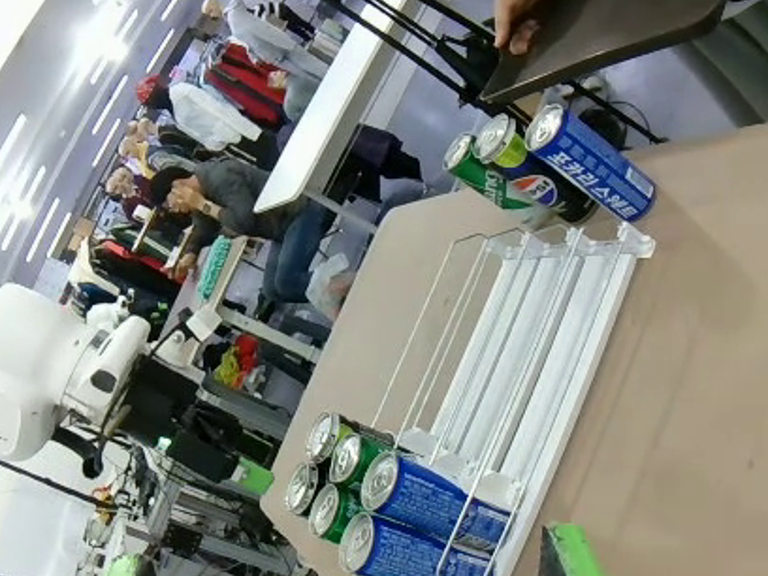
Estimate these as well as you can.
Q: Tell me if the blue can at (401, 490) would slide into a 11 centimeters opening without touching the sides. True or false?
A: true
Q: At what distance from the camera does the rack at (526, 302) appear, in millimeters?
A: 723 millimeters
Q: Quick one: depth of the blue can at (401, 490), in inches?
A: 21.3 inches
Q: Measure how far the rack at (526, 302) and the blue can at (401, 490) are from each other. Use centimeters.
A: 28.5 centimeters
